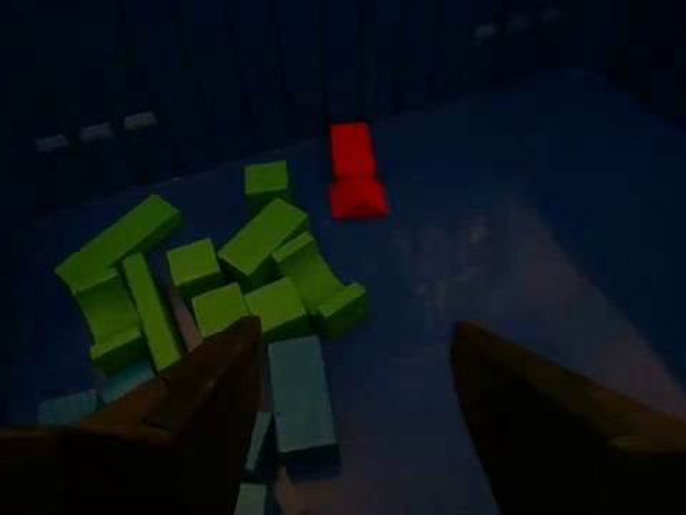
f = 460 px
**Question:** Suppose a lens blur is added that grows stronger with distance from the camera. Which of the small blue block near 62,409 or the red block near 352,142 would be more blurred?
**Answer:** the red block

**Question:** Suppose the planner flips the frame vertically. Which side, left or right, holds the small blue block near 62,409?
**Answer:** left

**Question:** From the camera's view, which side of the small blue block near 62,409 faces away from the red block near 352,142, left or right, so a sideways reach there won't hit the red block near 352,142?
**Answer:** left

